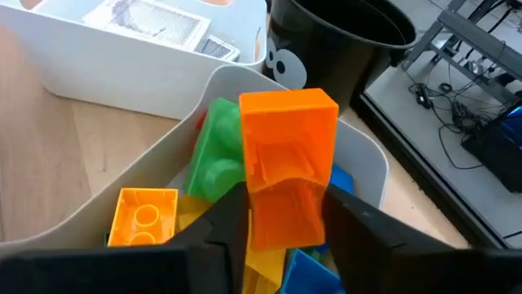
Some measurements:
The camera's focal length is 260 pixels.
Query: Suppose the image is a map with north at the top. Is the blue block at 308,270 north of the black cup at 338,39?
Result: No
Query: Stretching a string straight from the camera to each, which of the blue block at 308,270 or the black cup at 338,39 needs less string?
Result: The blue block
Query: With equal real widths, which would appear wider in the image: the blue block at 308,270 or the black cup at 338,39?
Result: The blue block
